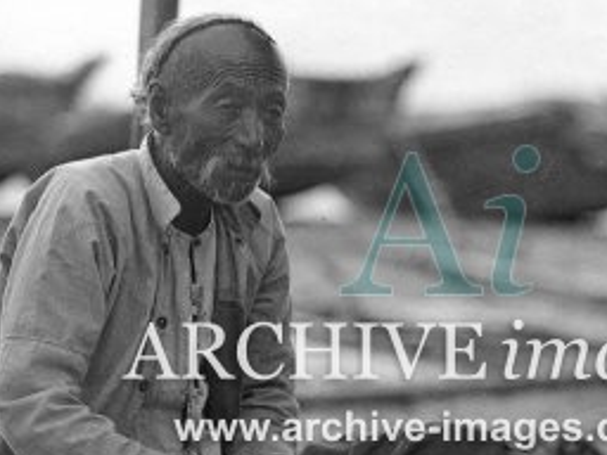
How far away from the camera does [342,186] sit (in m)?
17.1

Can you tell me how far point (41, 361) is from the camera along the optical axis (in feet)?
9.28

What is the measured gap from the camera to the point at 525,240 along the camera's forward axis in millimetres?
15340

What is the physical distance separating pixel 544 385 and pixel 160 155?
476 cm

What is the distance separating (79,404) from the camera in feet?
9.35

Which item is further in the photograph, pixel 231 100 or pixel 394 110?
pixel 394 110

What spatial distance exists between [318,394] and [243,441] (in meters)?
3.80

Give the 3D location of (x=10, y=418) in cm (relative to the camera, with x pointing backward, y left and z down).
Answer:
(-282, 51, 34)

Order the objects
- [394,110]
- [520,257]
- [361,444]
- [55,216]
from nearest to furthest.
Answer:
[55,216] < [361,444] < [520,257] < [394,110]

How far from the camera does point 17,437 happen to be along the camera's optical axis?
2.82 meters

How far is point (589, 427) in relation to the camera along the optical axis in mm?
6403

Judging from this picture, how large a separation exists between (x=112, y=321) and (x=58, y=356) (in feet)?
0.67

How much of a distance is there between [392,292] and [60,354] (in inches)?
334

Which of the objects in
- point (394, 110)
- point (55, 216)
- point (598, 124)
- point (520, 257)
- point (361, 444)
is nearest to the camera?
point (55, 216)

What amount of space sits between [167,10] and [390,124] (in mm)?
11670

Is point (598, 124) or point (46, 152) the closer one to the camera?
point (46, 152)

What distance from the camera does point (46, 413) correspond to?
280 centimetres

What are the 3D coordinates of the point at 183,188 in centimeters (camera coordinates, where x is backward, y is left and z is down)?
(-308, 23, -7)

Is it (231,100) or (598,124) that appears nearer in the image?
(231,100)

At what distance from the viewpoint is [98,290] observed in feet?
9.57

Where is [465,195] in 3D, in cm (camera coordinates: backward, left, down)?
(-1859, -191, -38)

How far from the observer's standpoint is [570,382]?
7.57 metres

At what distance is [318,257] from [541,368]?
5057 millimetres
